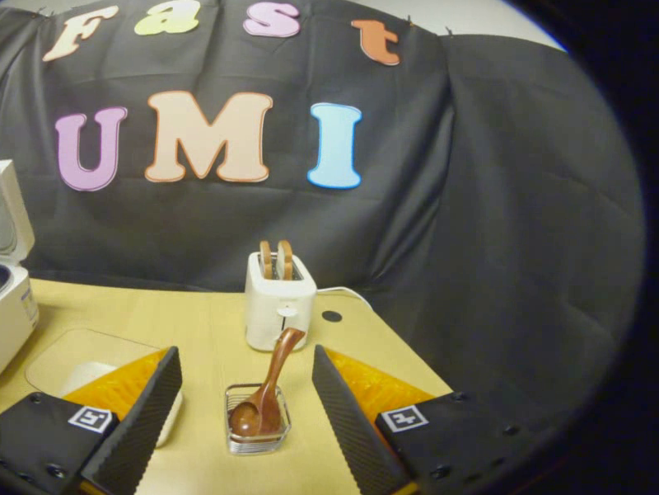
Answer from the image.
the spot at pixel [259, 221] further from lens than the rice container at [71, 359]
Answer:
Yes
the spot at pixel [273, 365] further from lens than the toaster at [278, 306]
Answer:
No
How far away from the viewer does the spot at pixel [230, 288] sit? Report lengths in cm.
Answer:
Around 80.1 cm
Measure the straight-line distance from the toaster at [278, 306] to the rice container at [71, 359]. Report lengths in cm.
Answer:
Around 43.4 cm
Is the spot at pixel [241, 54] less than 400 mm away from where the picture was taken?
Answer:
No
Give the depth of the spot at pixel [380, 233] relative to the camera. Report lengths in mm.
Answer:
Around 910 mm
